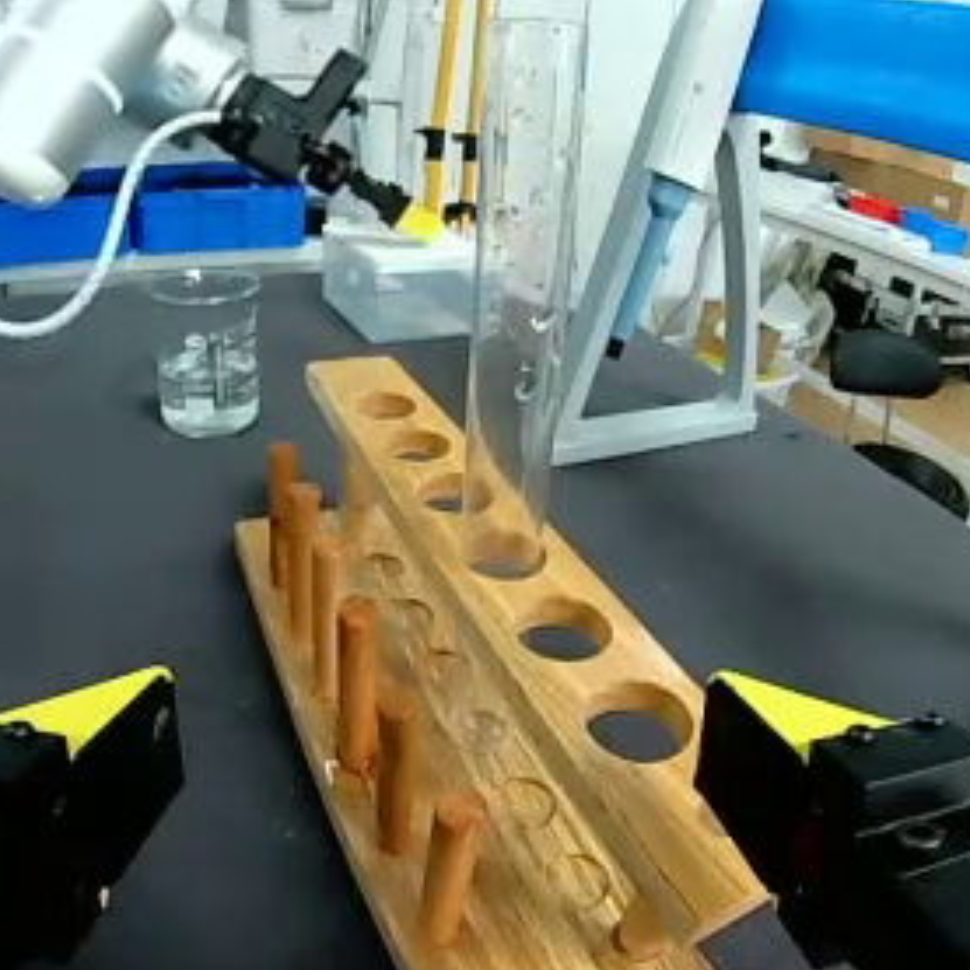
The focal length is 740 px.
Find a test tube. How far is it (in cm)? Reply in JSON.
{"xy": [527, 190], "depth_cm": 14.4}
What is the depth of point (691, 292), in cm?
278.4
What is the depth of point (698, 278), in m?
2.67
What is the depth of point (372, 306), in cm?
55.0
